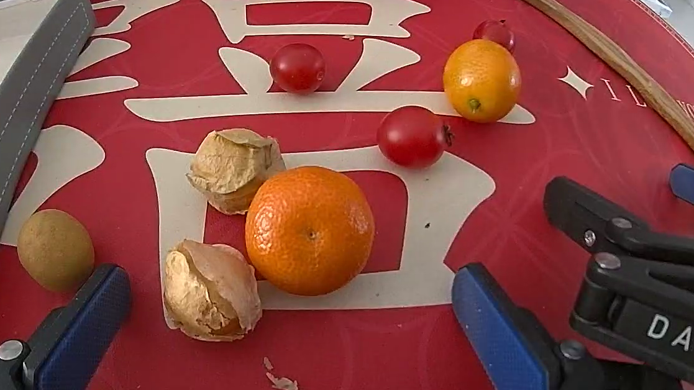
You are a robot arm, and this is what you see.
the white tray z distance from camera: 12.4 cm.
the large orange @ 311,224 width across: 3.3 cm.
